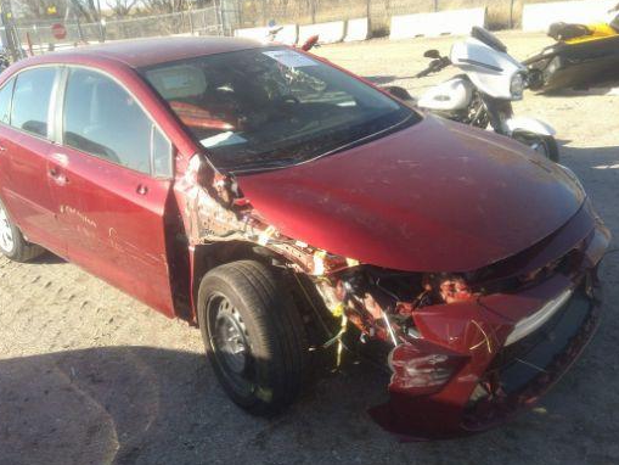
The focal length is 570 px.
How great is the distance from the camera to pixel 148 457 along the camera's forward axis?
8.36ft

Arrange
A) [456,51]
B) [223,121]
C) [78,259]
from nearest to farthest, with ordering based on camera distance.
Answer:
[223,121]
[78,259]
[456,51]

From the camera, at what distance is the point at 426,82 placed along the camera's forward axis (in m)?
11.3

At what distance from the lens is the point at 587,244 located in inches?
103

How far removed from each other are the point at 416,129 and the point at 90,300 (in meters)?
2.55

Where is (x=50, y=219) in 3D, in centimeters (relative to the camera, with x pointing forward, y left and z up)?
(372, 172, 8)

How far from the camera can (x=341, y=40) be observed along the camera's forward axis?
20508 mm

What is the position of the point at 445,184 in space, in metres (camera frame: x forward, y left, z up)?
(2.57, -0.61, 0.22)

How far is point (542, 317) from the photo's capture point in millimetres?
2278

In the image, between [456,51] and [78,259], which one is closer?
[78,259]

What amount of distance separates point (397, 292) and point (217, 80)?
5.66 ft

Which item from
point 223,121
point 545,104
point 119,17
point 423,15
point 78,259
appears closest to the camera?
point 223,121

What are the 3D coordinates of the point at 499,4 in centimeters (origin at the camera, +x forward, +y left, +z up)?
(1852, -607, 730)

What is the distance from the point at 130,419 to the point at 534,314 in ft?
6.46

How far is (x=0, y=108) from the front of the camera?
165 inches

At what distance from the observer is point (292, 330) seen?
2.47m

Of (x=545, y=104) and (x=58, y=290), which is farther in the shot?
(x=545, y=104)

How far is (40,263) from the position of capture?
4.69 m

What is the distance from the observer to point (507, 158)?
9.60ft

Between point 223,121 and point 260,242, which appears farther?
point 223,121

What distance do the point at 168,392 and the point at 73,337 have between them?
0.98 metres

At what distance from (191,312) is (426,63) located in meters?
11.9

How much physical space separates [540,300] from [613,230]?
260 cm
